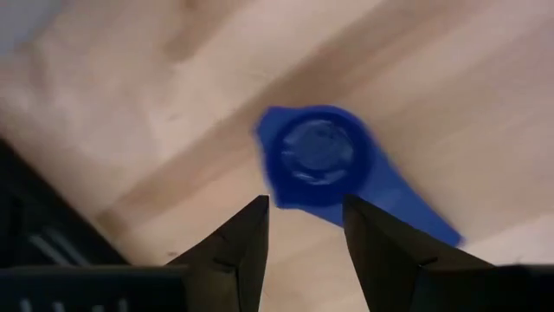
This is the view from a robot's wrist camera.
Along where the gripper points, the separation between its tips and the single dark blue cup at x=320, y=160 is 3.1 centimeters.
